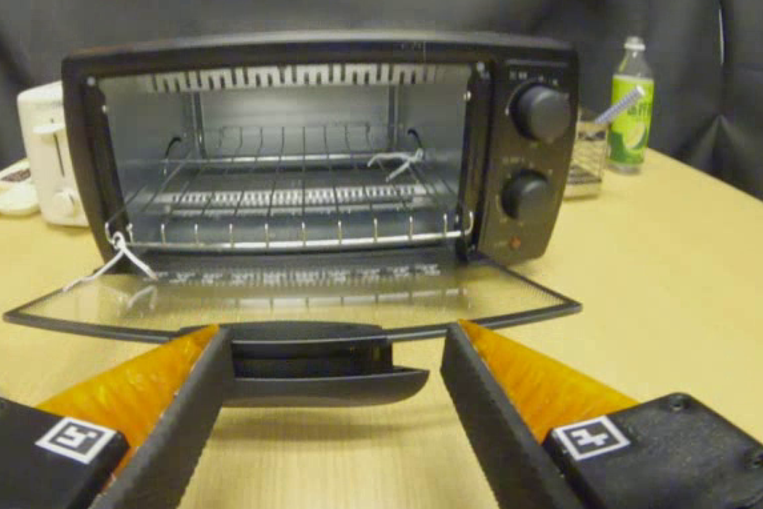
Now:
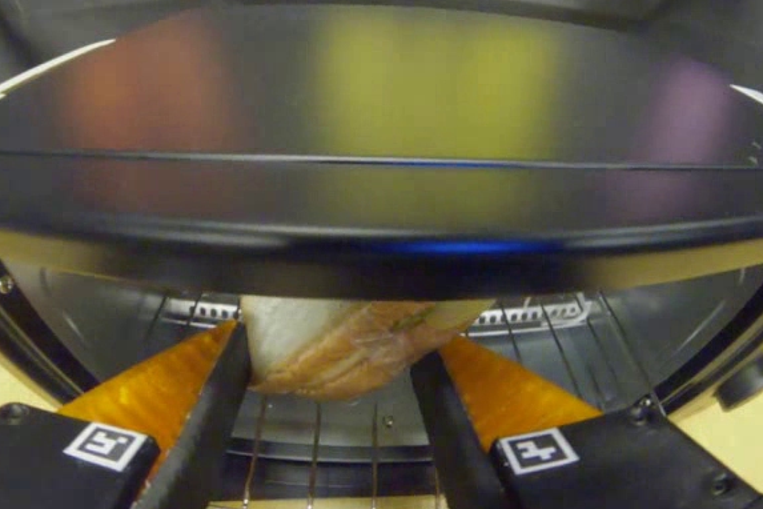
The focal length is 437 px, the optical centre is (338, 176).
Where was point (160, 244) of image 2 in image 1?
[195, 51]
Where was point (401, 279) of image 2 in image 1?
[258, 54]
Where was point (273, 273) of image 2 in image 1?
[225, 56]
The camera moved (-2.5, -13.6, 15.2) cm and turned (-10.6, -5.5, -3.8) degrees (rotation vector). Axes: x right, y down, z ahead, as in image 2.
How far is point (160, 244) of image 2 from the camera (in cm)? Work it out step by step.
In image 1: (195, 51)
Lens distortion: too large to triangulate
Depth by eye ≈ 6.0 cm
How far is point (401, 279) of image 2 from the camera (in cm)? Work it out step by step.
In image 1: (258, 54)
Lens distortion: too large to triangulate
Depth by eye ≈ 6.1 cm
